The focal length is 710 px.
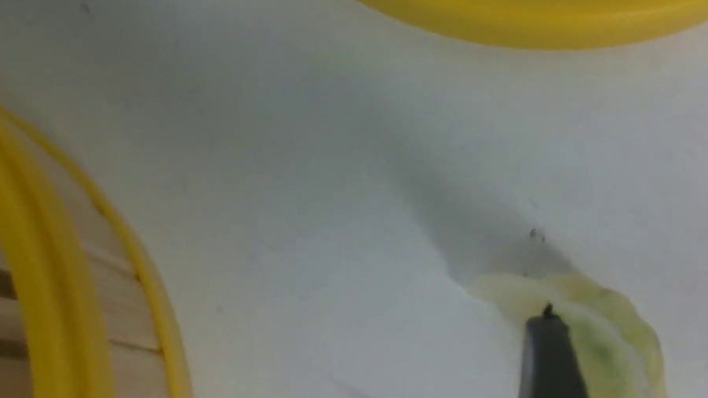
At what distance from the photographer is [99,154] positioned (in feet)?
0.679

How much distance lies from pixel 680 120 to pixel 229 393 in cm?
14.6

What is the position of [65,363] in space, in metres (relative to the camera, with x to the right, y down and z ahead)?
(-0.048, 0.028, 0.122)

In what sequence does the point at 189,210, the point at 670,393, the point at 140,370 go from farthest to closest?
the point at 189,210, the point at 670,393, the point at 140,370

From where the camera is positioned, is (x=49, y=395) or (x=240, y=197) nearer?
(x=49, y=395)

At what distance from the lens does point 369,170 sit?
20.3cm

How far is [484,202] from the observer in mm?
198

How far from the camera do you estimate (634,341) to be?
0.178 meters

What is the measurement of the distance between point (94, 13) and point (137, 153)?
49 mm

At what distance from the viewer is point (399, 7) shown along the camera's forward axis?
20.7 cm

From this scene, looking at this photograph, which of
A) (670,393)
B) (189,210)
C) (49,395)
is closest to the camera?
(49,395)

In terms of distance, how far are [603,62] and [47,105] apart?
0.164 meters

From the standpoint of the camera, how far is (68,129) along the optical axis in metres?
0.210

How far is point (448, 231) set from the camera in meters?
0.196

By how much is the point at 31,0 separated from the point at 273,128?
3.42 inches

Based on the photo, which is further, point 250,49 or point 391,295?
point 250,49

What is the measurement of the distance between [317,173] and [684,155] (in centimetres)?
10.4

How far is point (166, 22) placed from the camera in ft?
0.723

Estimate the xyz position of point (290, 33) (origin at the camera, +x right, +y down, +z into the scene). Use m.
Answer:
(-0.019, -0.050, 0.218)

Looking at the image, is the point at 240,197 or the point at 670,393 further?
the point at 240,197

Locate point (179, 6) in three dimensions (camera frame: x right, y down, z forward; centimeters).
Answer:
(-5.4, -5.9, 22.2)

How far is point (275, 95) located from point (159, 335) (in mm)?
77

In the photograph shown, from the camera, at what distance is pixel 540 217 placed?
0.196m
